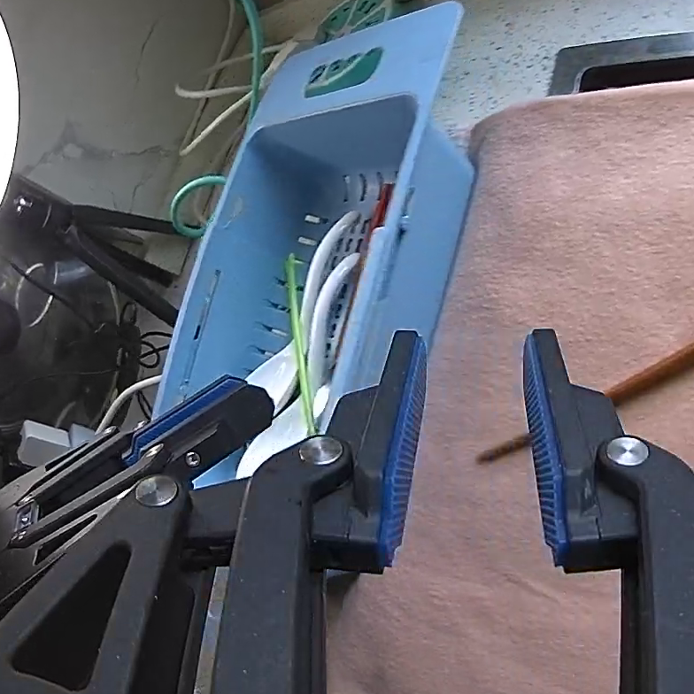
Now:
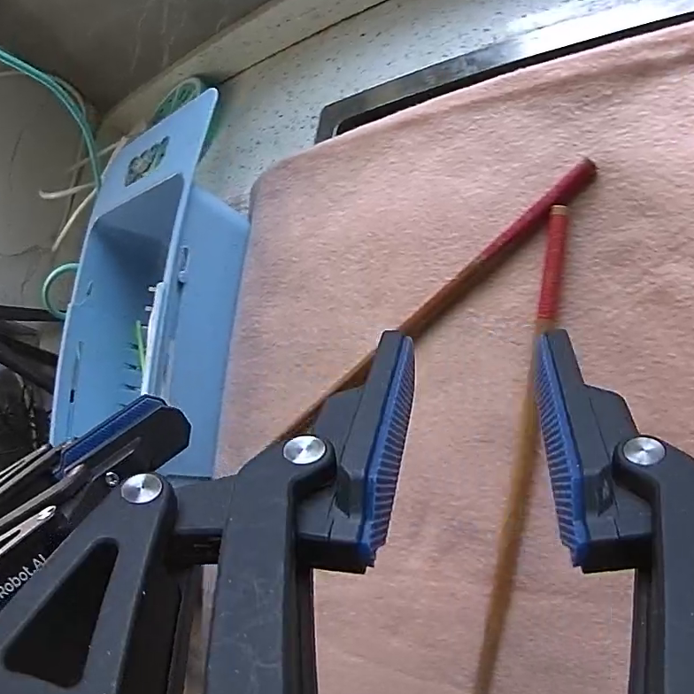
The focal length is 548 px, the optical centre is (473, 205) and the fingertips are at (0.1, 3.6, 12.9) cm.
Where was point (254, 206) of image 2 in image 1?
[482, 148]
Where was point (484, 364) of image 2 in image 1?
out of view
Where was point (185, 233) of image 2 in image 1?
[416, 171]
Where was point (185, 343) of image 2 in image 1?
[395, 303]
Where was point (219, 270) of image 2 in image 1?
[441, 219]
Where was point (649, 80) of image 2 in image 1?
out of view
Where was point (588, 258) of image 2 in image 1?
out of view
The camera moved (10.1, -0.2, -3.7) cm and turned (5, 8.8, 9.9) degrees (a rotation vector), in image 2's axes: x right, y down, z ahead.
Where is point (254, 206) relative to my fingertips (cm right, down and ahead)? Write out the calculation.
Match in image 1: (482, 148)
Lens distortion: too large to triangulate
Depth ≈ 33.6 cm
Right of the camera ≈ -14.3 cm
Down from the camera ≈ 0.1 cm
From the fingertips = (right, down, depth) − fingertips = (-14.3, 0.1, 33.6) − (0.1, 3.6, 12.9) = (-14.4, -3.5, 20.7) cm
Is that point where the fingertips would close? no
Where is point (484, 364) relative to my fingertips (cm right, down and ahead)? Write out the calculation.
Match in image 1: out of view, so can't triangulate
Depth ≈ 21.2 cm
Right of the camera ≈ 0.4 cm
Down from the camera ≈ 6.3 cm
From the fingertips = (right, down, depth) − fingertips = (0.4, 6.3, 21.2) − (0.1, 3.6, 12.9) = (0.3, 2.7, 8.3) cm
Is that point where the fingertips would close? no
